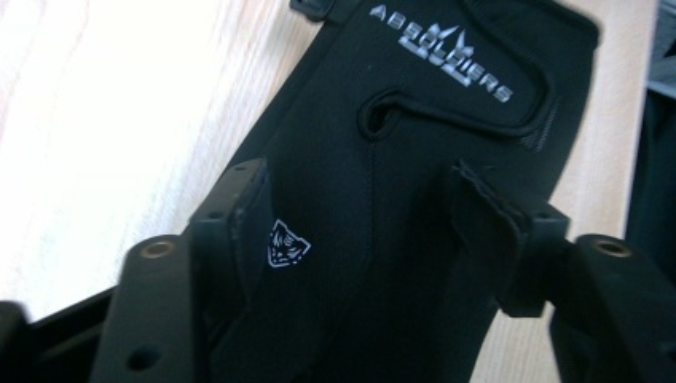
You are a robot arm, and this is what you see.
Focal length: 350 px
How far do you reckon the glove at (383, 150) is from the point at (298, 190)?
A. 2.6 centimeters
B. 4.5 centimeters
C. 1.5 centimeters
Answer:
A.
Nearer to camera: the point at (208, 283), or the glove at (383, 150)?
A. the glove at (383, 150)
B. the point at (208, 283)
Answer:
B.
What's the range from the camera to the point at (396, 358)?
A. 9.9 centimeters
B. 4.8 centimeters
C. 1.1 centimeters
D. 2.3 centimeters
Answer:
A.
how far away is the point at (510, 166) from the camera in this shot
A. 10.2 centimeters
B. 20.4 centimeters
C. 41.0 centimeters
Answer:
A.
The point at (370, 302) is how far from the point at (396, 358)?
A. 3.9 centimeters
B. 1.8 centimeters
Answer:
B.
